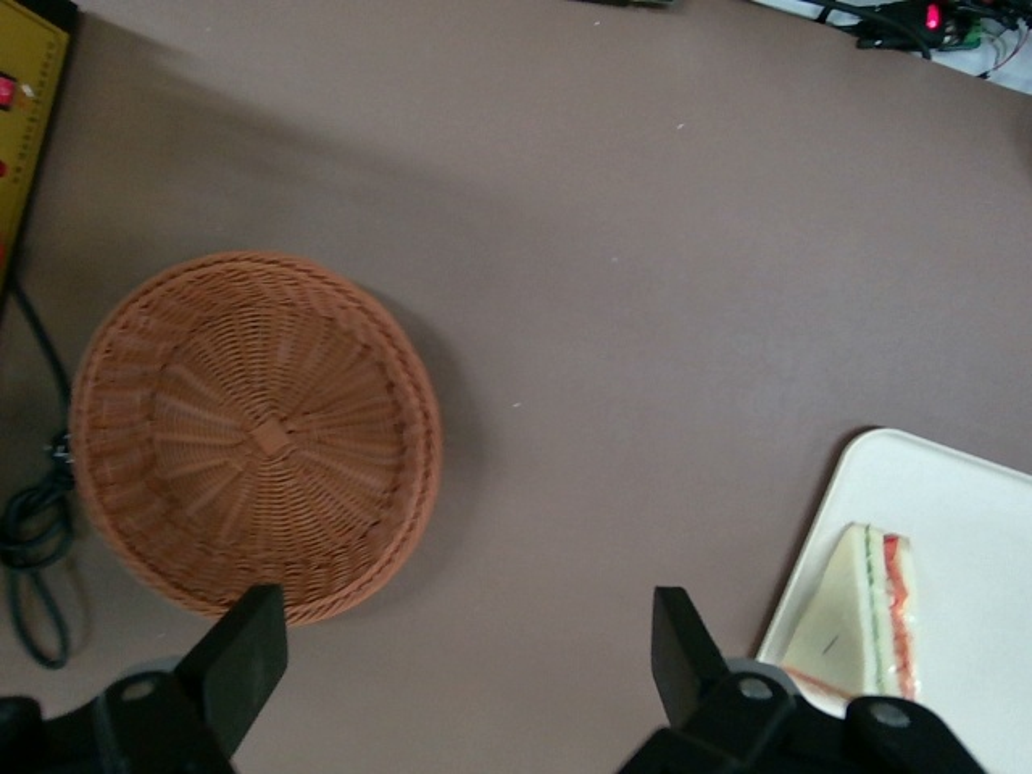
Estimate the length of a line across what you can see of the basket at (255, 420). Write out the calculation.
Actual size ~ 29.0 cm
Edges: (73, 424), (441, 448)
Size in pixels = sqrt((441 - 73)**2 + (448 - 424)**2) = 369 px
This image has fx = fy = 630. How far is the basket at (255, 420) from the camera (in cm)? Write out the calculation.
Distance = focal length * actual size / size in pixels = 630 * 29.0 / 369 = 49.5 cm
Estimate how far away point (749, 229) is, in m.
0.491
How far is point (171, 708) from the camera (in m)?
0.100
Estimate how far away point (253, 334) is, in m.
0.508
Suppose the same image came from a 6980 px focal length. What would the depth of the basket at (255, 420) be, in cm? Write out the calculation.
Distance = focal length * actual size / size in pixels = 6980 * 29.0 / 369 = 548.6 cm
